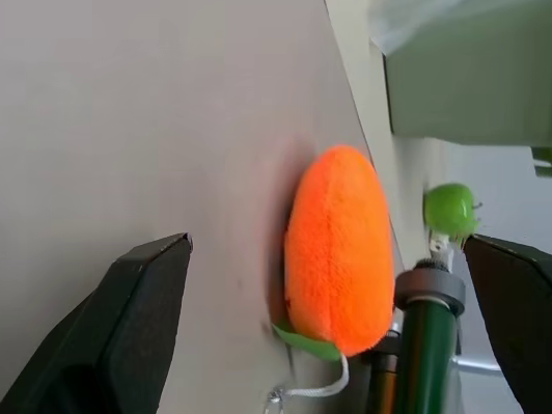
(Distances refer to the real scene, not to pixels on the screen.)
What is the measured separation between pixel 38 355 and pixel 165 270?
0.090 feet

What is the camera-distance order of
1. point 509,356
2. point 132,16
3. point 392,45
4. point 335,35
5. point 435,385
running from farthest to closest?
1. point 392,45
2. point 335,35
3. point 435,385
4. point 132,16
5. point 509,356

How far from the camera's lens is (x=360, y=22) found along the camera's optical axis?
0.297m

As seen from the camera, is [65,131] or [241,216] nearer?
[65,131]

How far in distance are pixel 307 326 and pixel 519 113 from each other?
27.3 centimetres

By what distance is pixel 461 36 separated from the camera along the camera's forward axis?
0.320 metres

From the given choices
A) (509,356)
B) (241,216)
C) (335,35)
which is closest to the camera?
(509,356)

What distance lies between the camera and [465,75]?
331 millimetres

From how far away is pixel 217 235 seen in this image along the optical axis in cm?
14.0

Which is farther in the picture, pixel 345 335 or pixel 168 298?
pixel 345 335

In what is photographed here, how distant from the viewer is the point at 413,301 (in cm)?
22.2

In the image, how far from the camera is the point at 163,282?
0.081 meters

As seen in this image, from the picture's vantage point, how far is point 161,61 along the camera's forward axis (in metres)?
0.120

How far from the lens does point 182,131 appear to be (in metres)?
0.127

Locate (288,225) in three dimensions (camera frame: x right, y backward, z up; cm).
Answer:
(0.6, -17.8, -0.8)

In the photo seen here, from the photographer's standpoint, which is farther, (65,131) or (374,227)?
(374,227)

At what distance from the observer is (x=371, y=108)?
323mm

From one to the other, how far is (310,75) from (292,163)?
0.055 m

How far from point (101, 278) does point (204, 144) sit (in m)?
0.056

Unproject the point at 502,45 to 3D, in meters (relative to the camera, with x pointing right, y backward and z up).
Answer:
(0.174, -0.310, 0.125)

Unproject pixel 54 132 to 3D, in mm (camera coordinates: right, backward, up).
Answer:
(-49, -92, 17)

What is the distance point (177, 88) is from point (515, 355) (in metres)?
0.112

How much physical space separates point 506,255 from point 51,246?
97 mm
